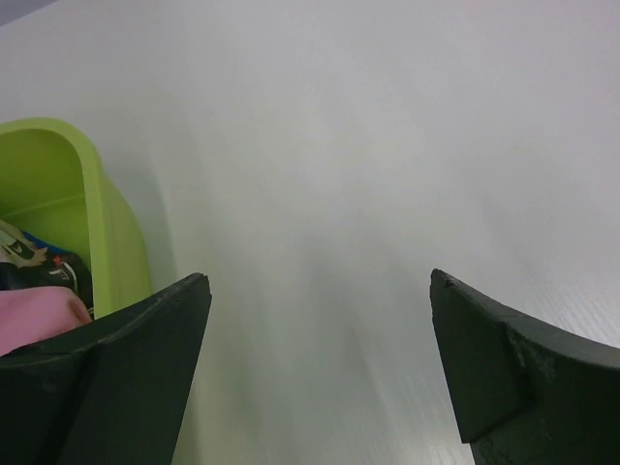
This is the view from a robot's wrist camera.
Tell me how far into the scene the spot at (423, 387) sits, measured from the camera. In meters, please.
0.20 meters
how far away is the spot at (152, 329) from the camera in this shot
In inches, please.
4 inches
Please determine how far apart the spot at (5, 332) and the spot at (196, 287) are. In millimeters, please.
137 millimeters
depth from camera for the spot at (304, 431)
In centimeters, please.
21 centimeters
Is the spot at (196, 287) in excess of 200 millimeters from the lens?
no
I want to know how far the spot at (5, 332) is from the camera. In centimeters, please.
19 centimeters
